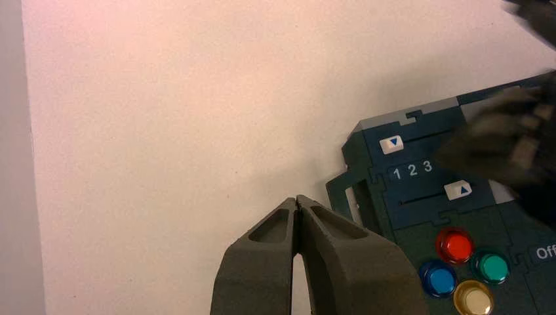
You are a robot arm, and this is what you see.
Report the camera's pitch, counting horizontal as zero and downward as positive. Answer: About 80°
